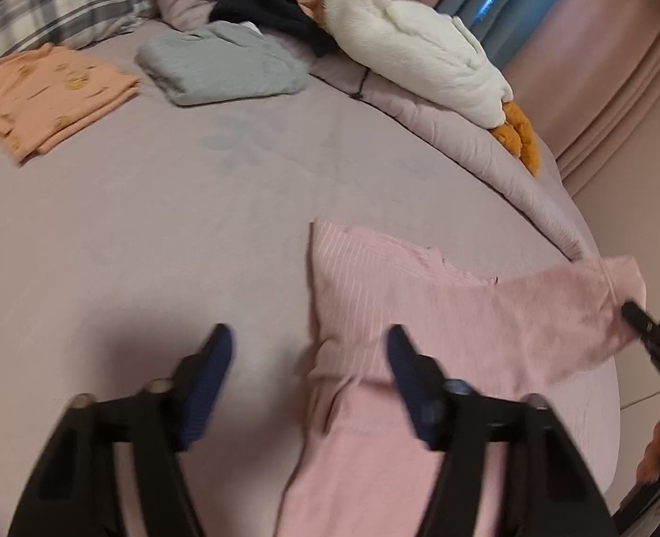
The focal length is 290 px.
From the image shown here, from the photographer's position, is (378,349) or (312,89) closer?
(378,349)

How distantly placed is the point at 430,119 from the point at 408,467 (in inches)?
21.44

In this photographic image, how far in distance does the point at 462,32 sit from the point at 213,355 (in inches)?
26.33

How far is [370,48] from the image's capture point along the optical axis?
1.204 feet

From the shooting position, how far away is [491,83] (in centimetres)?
45.8

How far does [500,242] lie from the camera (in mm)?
440

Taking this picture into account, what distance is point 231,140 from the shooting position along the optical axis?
276 mm

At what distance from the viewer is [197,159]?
0.799 ft

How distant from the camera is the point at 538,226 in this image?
0.577 m

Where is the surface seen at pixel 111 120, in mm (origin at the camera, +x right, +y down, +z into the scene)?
(-236, -159, 216)

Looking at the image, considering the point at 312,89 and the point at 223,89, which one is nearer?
the point at 223,89

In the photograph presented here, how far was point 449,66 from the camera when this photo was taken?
38.2 cm

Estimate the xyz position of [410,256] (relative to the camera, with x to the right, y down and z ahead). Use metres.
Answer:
(0.086, -0.013, 0.300)

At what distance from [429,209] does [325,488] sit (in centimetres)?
34.6

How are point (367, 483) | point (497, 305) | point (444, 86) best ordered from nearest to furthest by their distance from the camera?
point (367, 483) < point (497, 305) < point (444, 86)

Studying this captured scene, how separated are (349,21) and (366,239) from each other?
360mm

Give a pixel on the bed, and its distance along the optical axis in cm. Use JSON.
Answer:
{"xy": [172, 231], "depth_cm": 19.9}

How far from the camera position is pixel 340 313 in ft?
0.742
